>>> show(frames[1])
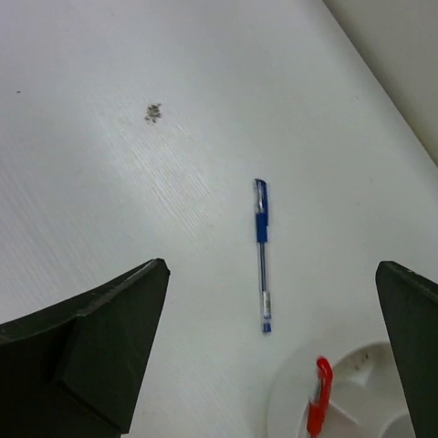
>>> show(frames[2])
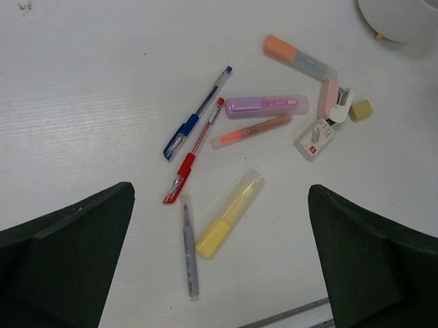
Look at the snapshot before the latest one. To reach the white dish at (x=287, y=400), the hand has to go right.
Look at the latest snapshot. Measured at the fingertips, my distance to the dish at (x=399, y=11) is 411 millimeters.
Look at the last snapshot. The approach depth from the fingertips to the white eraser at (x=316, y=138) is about 181 millimeters.
